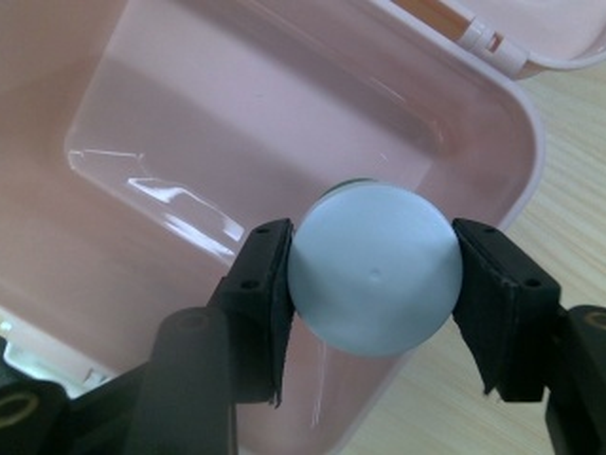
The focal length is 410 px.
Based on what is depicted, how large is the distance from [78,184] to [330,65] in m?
0.171

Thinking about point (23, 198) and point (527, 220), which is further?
point (527, 220)

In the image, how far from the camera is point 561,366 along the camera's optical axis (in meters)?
0.069

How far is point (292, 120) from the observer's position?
0.817 feet

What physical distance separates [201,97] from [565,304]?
266 millimetres

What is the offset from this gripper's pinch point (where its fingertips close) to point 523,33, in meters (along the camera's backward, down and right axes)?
(-0.021, -0.074, 0.057)

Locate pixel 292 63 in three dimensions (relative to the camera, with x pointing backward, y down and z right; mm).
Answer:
(-241, -96, -6)

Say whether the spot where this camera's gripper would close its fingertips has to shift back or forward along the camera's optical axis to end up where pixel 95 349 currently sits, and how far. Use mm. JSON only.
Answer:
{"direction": "forward", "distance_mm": 47}

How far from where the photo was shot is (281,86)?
0.245 metres

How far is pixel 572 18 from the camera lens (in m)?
0.131

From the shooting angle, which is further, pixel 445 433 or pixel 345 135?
pixel 445 433

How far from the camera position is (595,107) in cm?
22.9

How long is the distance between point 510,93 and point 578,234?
0.177m

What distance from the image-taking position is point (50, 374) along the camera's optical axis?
0.586ft

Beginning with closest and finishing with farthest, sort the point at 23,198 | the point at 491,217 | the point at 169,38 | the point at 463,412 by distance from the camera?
the point at 491,217 → the point at 23,198 → the point at 169,38 → the point at 463,412

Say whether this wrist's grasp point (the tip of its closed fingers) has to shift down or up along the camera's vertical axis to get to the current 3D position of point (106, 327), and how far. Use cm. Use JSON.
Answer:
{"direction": "down", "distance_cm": 3.2}

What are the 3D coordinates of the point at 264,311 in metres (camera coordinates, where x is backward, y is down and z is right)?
(-0.075, 0.015, -0.007)

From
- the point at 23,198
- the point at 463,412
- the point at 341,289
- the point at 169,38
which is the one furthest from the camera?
the point at 463,412

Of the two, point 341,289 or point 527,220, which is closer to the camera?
point 341,289

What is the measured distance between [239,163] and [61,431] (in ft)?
0.698

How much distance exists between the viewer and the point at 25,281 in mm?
172

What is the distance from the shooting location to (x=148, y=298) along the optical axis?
204 mm

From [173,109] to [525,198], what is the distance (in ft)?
0.684

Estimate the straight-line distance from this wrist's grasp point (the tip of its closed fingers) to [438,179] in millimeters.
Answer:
146

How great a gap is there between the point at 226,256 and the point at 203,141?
0.245ft

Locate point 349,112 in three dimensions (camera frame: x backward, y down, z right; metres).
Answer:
(-0.244, -0.068, 0.028)

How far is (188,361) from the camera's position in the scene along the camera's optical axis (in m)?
0.062
